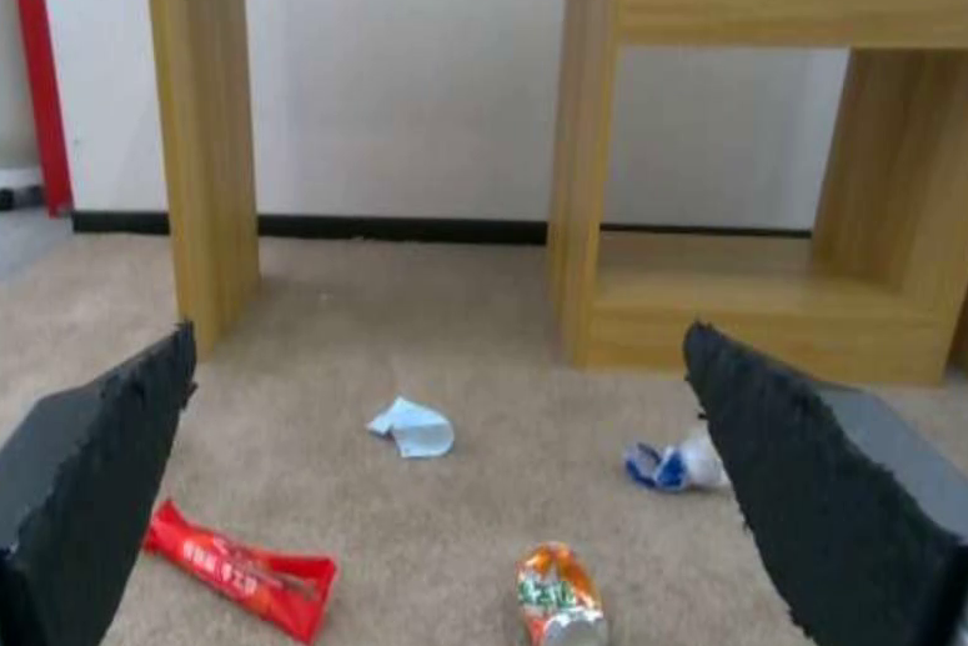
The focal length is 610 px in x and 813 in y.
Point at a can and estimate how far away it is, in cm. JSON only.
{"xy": [558, 610], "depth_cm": 53.8}
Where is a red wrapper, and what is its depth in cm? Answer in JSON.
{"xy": [241, 565], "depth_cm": 59.7}
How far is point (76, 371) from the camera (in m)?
0.995
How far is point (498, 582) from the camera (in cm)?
62.5
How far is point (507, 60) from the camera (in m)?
1.447
